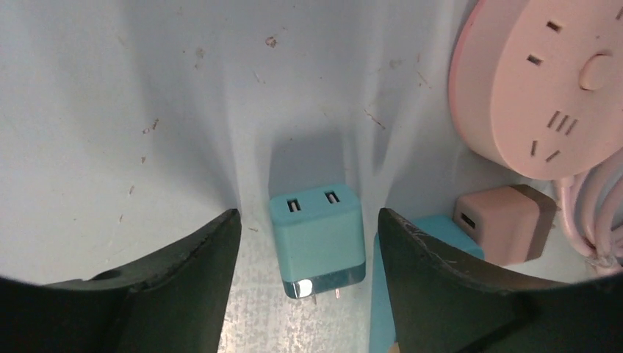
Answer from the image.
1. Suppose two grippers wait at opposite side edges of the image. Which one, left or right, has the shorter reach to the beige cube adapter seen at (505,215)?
Right
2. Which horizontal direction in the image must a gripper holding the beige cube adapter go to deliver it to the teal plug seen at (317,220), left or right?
Left
